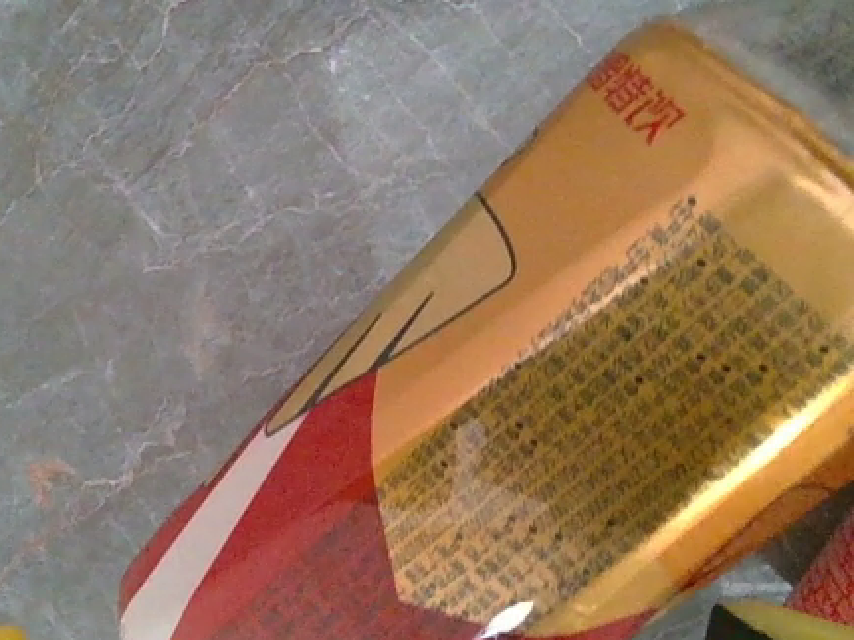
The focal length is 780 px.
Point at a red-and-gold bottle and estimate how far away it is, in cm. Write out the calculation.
Position in the image: (561, 474)
Opposite edges: (478, 194), (748, 549)
Size in the image = √((748 − 478)² + (549 − 194)²) = 446 px
True size ≈ 6.0 cm
Distance = focal length × true size ÷ size in the image = 780 × 6.0 ÷ 446 = 10.5 cm
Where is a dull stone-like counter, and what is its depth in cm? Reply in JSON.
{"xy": [28, 175], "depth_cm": 20.1}
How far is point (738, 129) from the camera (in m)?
0.085
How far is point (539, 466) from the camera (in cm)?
10.0
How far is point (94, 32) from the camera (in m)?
0.182
